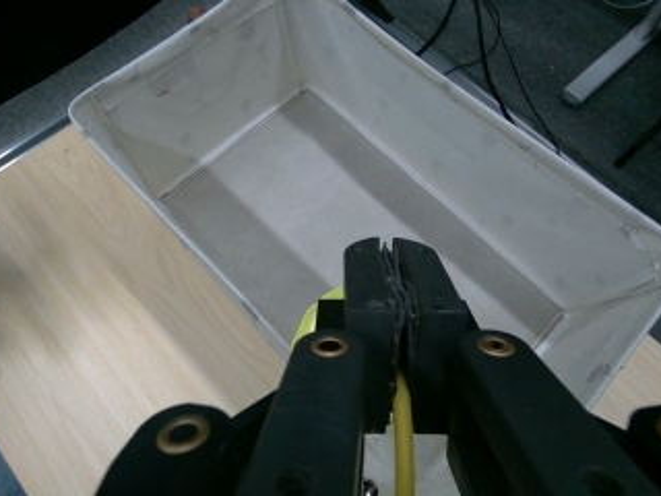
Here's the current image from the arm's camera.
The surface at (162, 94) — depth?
Approximately 46.9 cm
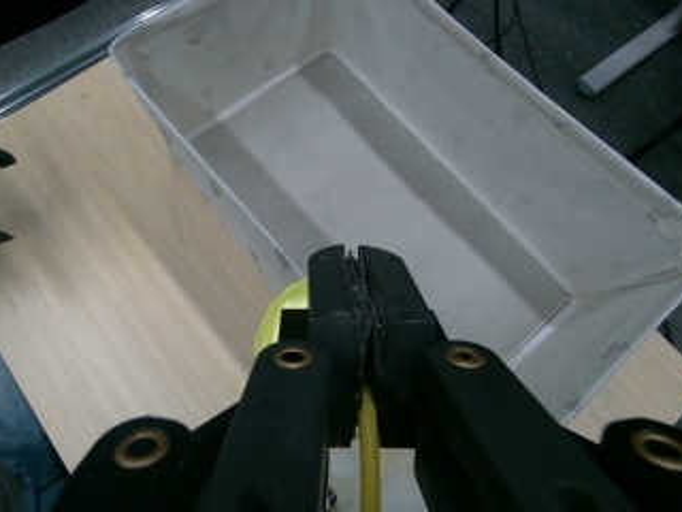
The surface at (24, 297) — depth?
Approximately 51.3 cm
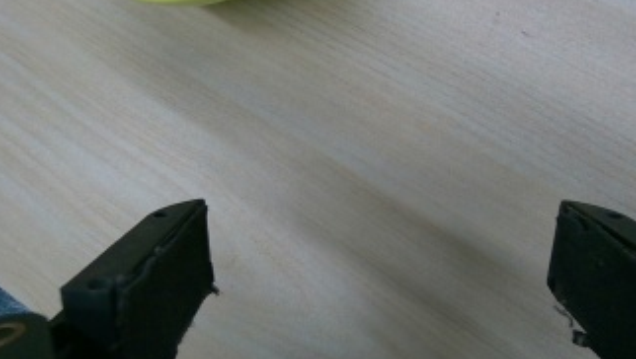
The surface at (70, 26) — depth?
Approximately 16.7 cm
